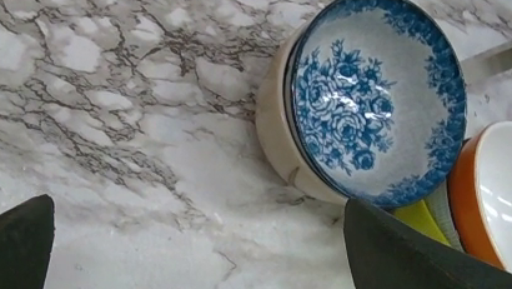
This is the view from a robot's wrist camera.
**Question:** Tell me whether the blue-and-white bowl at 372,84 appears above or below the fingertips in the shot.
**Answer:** Above.

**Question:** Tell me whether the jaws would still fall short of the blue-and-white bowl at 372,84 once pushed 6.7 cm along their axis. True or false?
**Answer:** True.

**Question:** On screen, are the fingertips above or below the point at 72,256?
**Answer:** Above.

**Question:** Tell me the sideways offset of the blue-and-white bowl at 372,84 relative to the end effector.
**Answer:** Right: 10.5 cm.

